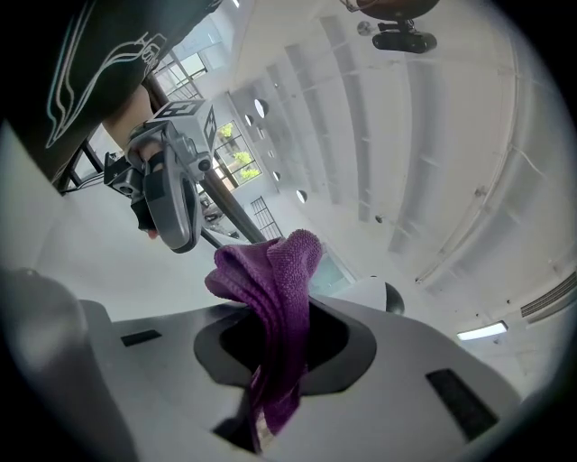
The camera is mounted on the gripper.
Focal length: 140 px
foreground pick, the spot at pixel (364, 244) vs the spot at pixel (389, 258) ... spot at pixel (389, 258)
d(the spot at pixel (363, 121), the spot at pixel (349, 154)) (m) ... 1.1
estimated 3D distance, the spot at pixel (389, 258) to the spot at pixel (364, 244) (m) ... 1.0
nearer of the spot at pixel (349, 154) and the spot at pixel (404, 205) ... spot at pixel (404, 205)
the spot at pixel (334, 143) distance to camera (m) ... 3.8
camera-to-spot at pixel (385, 248) distance (m) ... 4.3
